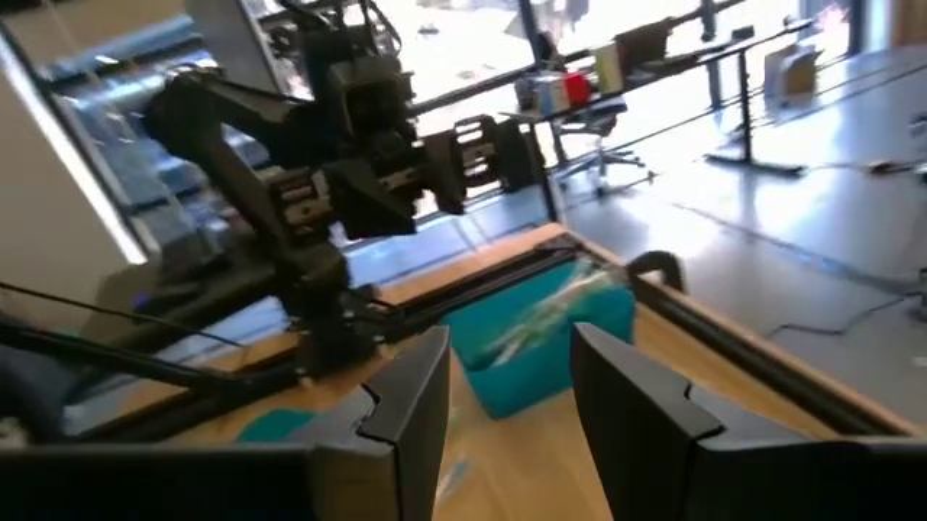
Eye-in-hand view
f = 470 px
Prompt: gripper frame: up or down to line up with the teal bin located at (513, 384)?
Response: down

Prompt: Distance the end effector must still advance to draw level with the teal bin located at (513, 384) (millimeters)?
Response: 279

